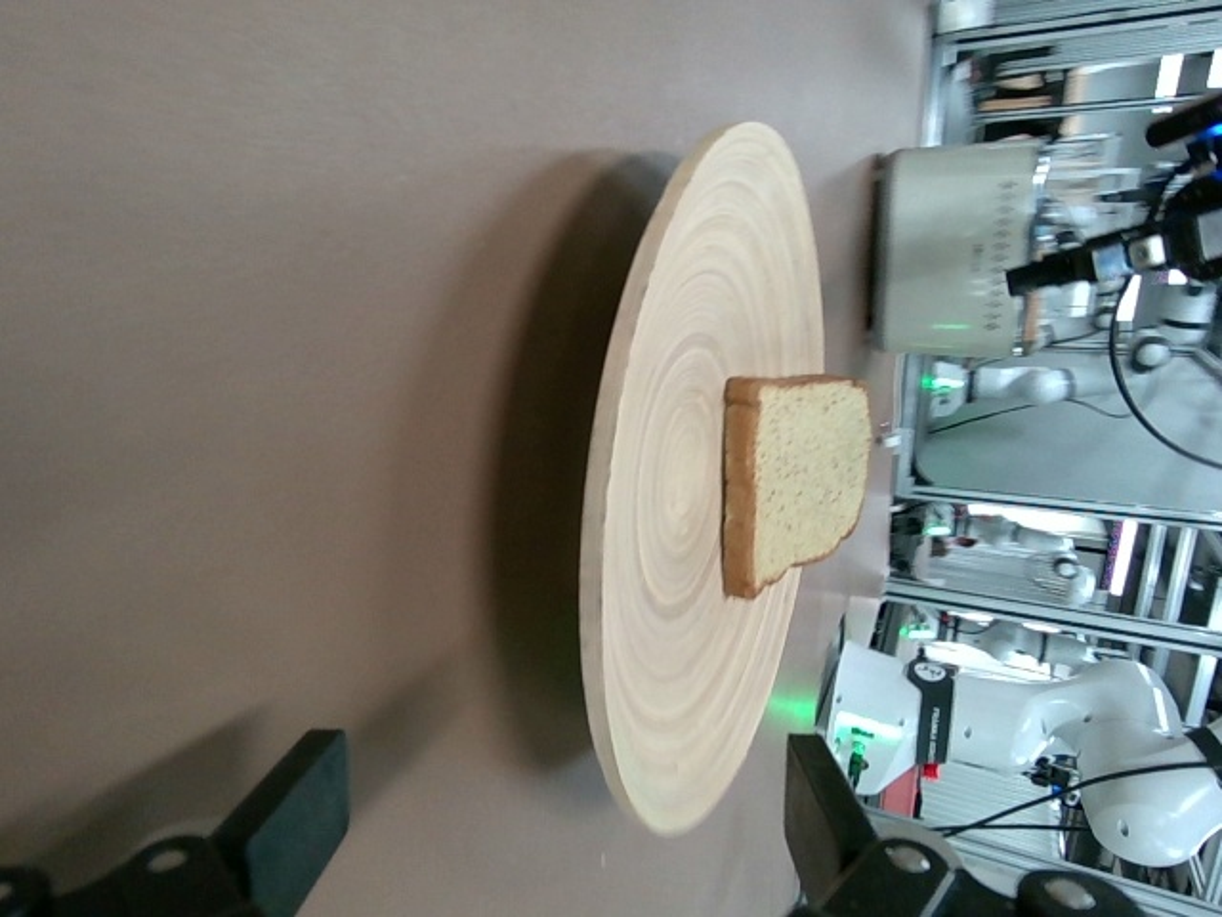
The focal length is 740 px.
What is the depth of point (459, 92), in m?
0.191
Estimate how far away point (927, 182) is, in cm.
82.9
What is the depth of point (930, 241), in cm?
83.6
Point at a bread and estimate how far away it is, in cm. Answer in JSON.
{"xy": [799, 434], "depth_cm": 38.5}
